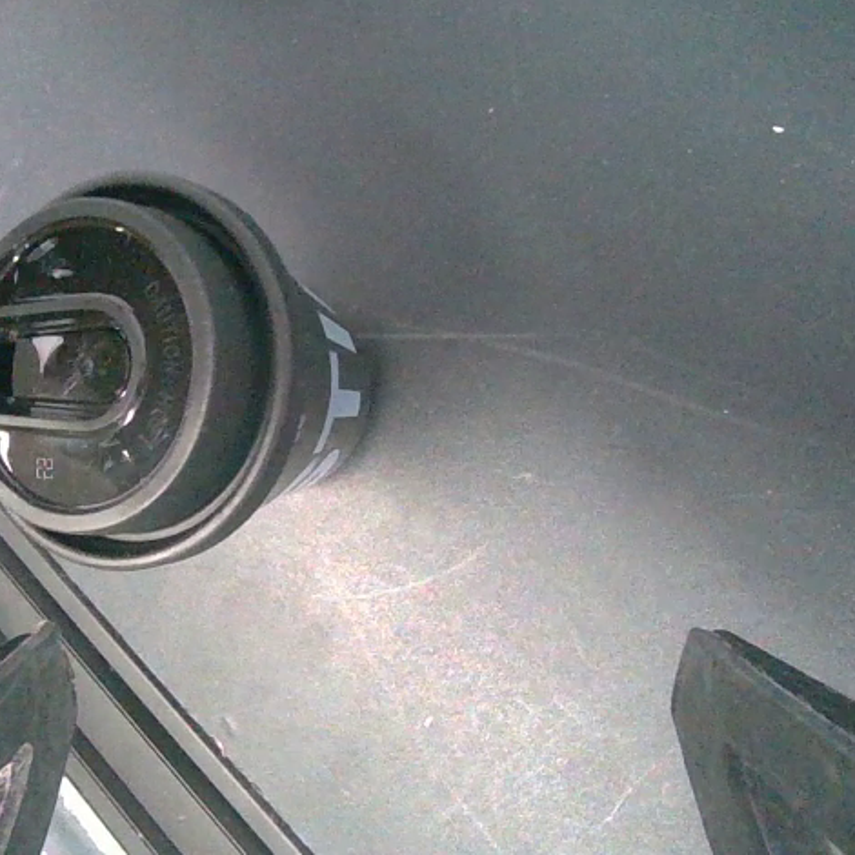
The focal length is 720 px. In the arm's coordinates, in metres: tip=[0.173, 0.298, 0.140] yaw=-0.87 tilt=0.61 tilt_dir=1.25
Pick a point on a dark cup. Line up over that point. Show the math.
Dark cup: at (144, 381)
Going straight down, the gripper lands at: (519, 550)
Offset right in the image ≈ -0.057 m
Offset up in the image ≈ 0.044 m
Image right, in the arm's axes = (cos(yaw), sin(yaw)) = (cos(-0.87), sin(-0.87)) = (0.645, -0.764)
Image up, in the arm's axes = (-sin(yaw), cos(yaw)) = (0.764, 0.645)
Move = offset right × image right + offset up × image up = -0.057 × (0.645, -0.764) + 0.044 × (0.764, 0.645) = (-0.003, 0.072) m
New position = tip + move = (0.173, 0.298) + (-0.003, 0.072) = (0.170, 0.370) m
Length of the move = √((-0.003)² + 0.072²) = 0.072 m
Lined up before moving (within 0.02 m)? 0.072 ≥ 0.02, so no
